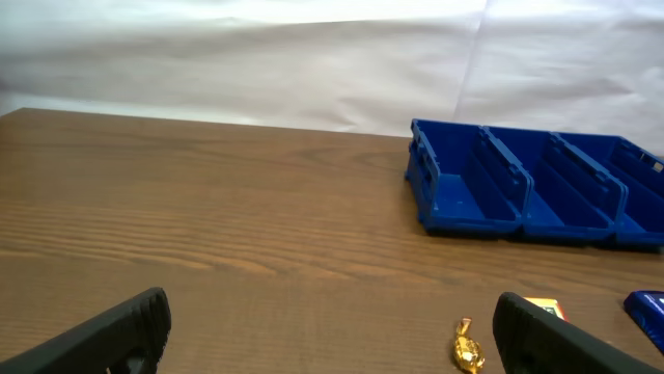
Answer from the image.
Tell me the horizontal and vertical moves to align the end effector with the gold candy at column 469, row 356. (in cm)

Right: 10.1cm, down: 14.9cm.

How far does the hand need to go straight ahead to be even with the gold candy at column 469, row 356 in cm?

Roughly 10.2cm.

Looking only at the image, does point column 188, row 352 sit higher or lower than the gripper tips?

Lower.

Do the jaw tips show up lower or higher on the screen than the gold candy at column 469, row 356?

Higher.

